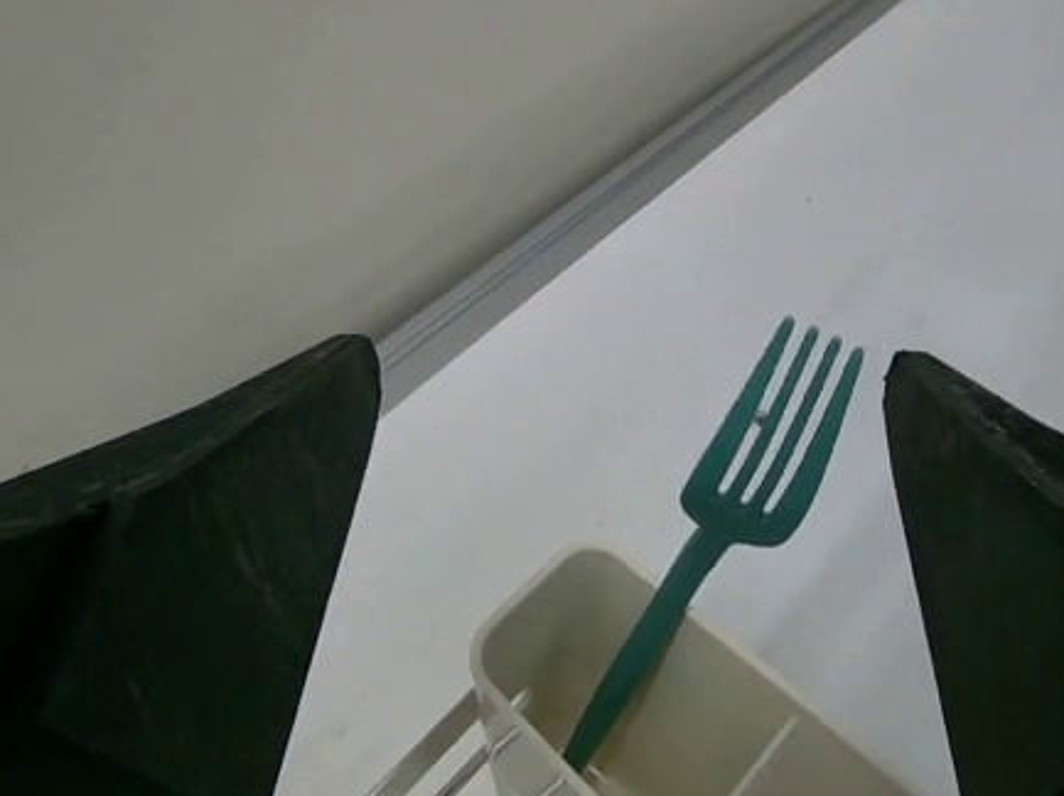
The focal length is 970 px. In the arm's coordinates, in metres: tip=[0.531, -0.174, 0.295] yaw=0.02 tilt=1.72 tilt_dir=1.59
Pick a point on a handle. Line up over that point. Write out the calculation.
Handle: at (625, 671)
Spot straight below the gripper: (662, 723)
Offset right in the picture ≈ -0.008 m
Offset up in the picture ≈ 0.006 m
Picture right, in the arm's axes = (cos(yaw), sin(yaw)) = (cos(0.02), sin(0.02)) = (1.000, 0.020)
Picture up, in the arm's axes = (-sin(yaw), cos(yaw)) = (-0.020, 1.000)
Move = offset right × picture right + offset up × picture up = -0.008 × (1.000, 0.020) + 0.006 × (-0.020, 1.000) = (-0.008, 0.006) m
Target = tip + move = (0.531, -0.174) + (-0.008, 0.006) = (0.523, -0.168) m
Distance to move = √((-0.008)² + 0.006²) = 0.010 m
Lined up before moving (within 0.02 m)? 0.010 < 0.02, so yes
